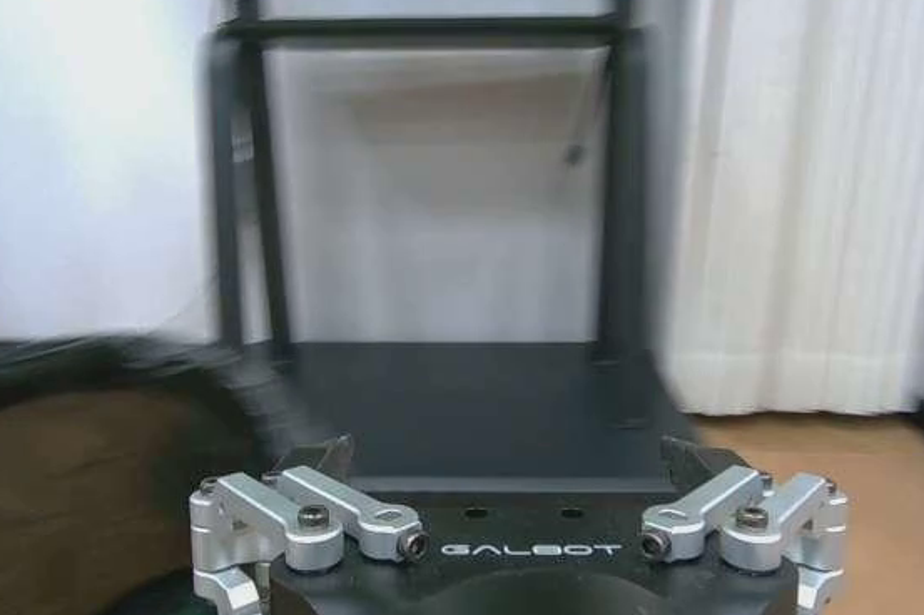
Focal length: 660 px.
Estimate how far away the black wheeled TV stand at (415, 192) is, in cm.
83.3
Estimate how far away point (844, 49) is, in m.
0.868
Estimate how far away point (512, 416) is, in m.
0.894
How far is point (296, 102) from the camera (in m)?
1.067
